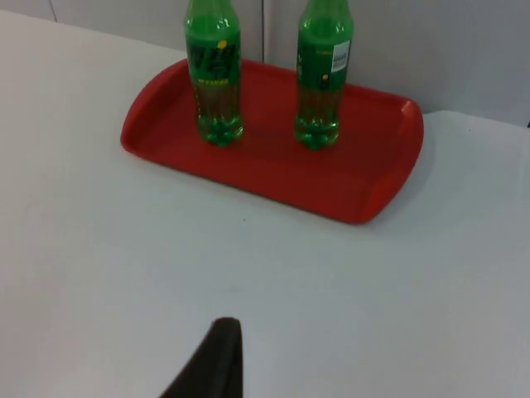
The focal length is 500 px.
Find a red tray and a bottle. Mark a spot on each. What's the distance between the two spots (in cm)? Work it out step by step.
Red tray: pixel (346, 182), depth ≈ 62.9 cm
Bottle: pixel (212, 29), depth ≈ 55.2 cm
Difference across the image ≈ 22.6 cm
Depth difference = 62.9 - 55.2 = 7.7 cm
Distance = √(difference across the image² + depth difference²) = √(22.6² + 7.7²) = 23.9 cm
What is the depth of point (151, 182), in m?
0.633
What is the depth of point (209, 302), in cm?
51.7
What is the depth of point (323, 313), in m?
0.508
